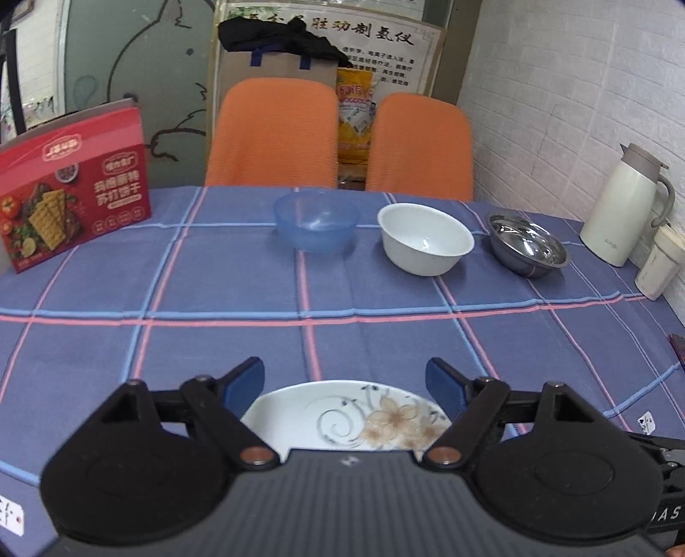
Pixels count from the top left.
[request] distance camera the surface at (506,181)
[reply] 99.2cm.
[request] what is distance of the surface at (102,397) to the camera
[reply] 17.5cm.
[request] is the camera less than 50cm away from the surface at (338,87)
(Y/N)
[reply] N.
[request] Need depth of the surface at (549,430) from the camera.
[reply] 6.1cm.
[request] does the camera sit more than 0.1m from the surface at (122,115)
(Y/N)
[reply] Y.
